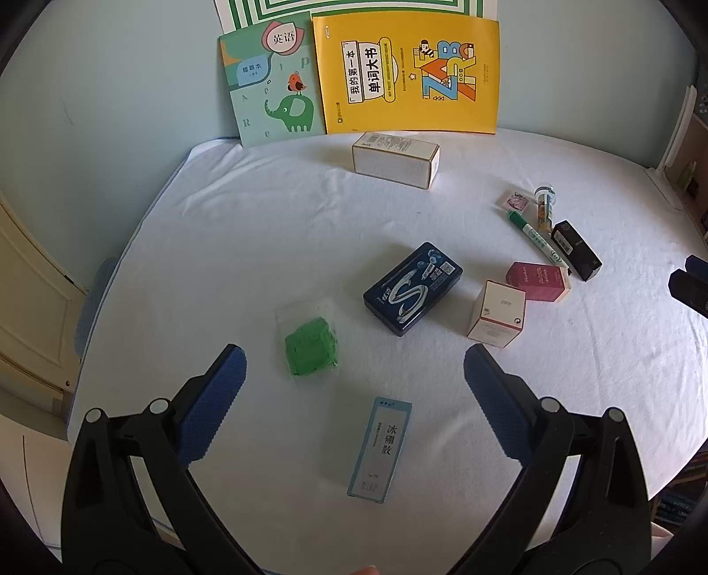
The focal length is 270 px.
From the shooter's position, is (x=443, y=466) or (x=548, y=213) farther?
(x=548, y=213)

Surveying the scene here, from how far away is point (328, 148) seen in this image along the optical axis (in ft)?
1.42

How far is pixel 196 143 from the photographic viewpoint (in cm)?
48.1

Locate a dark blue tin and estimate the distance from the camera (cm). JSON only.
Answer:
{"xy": [413, 288], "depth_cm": 26.4}

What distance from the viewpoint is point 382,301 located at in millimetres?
260

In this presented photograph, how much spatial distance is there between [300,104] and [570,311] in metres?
0.52

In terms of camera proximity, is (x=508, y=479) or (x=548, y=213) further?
(x=548, y=213)

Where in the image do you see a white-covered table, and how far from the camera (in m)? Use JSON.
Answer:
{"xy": [265, 230], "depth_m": 0.340}

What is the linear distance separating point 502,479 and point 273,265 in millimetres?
326

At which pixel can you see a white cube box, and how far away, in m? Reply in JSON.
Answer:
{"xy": [497, 313], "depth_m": 0.200}

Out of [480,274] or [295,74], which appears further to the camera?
[295,74]

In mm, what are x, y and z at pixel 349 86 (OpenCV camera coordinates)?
(-13, -333, 390)

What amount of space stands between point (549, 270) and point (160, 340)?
45.3 cm

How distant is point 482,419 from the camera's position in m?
0.20

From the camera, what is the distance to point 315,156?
1.384ft

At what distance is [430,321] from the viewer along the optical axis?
256 mm

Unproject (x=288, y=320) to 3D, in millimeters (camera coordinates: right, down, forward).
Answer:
(-69, 42, 269)

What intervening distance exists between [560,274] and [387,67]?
414 millimetres

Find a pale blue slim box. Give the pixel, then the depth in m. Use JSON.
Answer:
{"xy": [381, 449], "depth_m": 0.165}

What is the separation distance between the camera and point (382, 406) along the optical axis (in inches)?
7.30

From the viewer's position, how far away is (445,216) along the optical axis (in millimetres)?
328

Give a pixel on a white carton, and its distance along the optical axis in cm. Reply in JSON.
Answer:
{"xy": [395, 159], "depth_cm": 33.7}
